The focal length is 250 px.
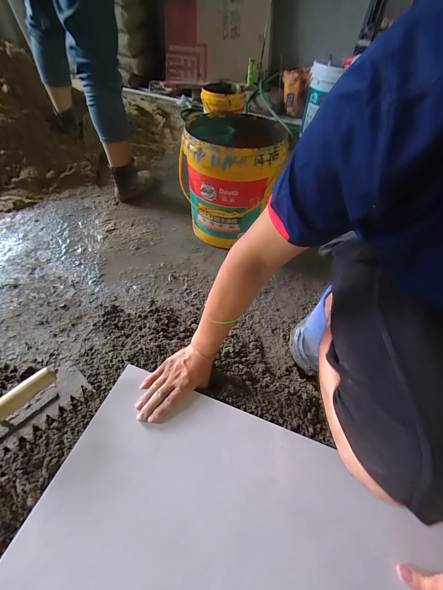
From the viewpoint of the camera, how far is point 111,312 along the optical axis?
71.9 centimetres

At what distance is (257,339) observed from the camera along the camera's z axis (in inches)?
27.14

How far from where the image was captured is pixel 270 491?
44.1cm

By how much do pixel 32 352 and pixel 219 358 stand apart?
47.4cm

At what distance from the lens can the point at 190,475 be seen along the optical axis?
1.465 feet

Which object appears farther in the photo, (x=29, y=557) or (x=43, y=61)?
(x=43, y=61)

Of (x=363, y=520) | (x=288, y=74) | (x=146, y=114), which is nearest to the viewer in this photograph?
(x=363, y=520)

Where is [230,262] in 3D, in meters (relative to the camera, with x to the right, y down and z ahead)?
(0.014, -0.053, 0.407)

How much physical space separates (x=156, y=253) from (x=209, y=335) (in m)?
0.504

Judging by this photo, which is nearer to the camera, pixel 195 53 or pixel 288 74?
pixel 288 74

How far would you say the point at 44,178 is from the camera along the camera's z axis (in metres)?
1.063

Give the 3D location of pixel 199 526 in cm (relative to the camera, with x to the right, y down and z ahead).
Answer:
(-3.7, 38.2, 41.3)

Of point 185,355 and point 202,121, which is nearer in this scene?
point 185,355

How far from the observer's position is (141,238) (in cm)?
93.2

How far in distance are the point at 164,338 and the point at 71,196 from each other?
83.9 centimetres

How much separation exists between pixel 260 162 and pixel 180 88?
6.366ft

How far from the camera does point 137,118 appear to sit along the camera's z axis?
144.8 cm

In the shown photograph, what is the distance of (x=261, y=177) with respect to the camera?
0.723m

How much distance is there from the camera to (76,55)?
2.362 ft

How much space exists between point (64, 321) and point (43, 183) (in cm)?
73.8

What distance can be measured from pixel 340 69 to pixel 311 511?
6.581 feet

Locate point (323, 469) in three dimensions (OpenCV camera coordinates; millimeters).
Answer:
(182, 313, 449)

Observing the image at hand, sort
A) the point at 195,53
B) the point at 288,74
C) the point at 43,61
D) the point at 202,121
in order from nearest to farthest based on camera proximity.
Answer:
1. the point at 202,121
2. the point at 43,61
3. the point at 288,74
4. the point at 195,53
